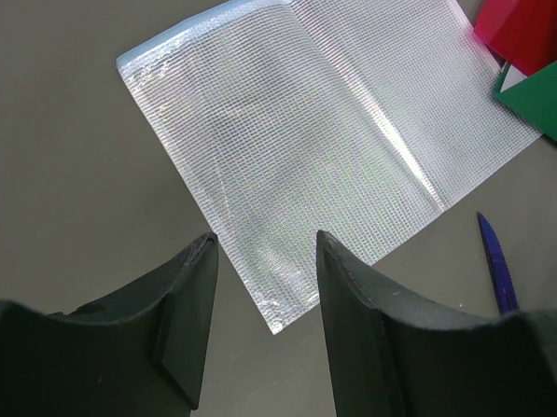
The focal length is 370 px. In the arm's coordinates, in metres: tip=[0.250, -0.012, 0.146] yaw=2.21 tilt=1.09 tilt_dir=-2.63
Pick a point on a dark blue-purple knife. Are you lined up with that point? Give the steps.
Dark blue-purple knife: pixel (497, 265)
Going straight down, the gripper lands at: (225, 253)
Gap right in the picture ≈ 0.241 m
Gap up in the picture ≈ -0.010 m
Picture right, in the arm's axes = (cos(yaw), sin(yaw)) = (cos(2.21), sin(2.21)) = (-0.597, 0.803)
Picture up, in the arm's axes = (-sin(yaw), cos(yaw)) = (-0.803, -0.597)
Move = gap right × picture right + gap up × picture up = 0.241 × (-0.597, 0.803) + (-0.010) × (-0.803, -0.597) = (-0.136, 0.199) m
New position = tip + move = (0.250, -0.012) + (-0.136, 0.199) = (0.114, 0.187) m
Length of the move = √((-0.136)² + 0.199²) = 0.241 m
Lined up (within 0.02 m)? 0.241 ≥ 0.02, so no
